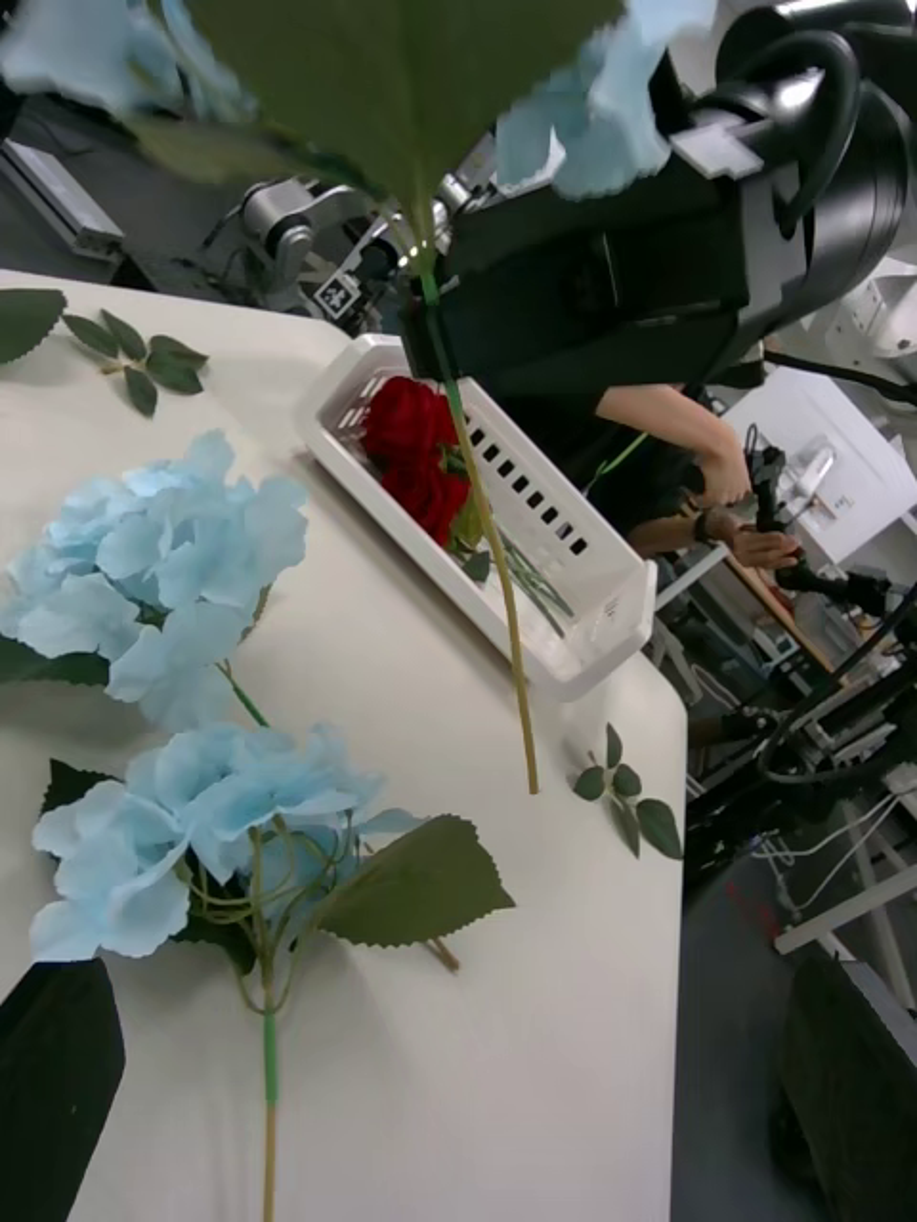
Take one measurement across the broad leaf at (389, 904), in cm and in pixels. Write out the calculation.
Physical span: about 8.3 cm
Endpoints: (332, 933), (488, 855)
Apparent span = sqrt((488 - 332)^2 + (933 - 855)^2) = 174 px
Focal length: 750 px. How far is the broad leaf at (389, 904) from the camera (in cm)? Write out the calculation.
Distance from the camera = focal length * physical span / apparent span = 750 * 8.3 / 174 = 35.8 cm
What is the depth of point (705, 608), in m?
3.73
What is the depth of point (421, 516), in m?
0.68
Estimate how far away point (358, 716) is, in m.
0.49
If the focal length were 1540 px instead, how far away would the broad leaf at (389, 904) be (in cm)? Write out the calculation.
Distance from the camera = focal length * physical span / apparent span = 1540 * 8.3 / 174 = 73.5 cm
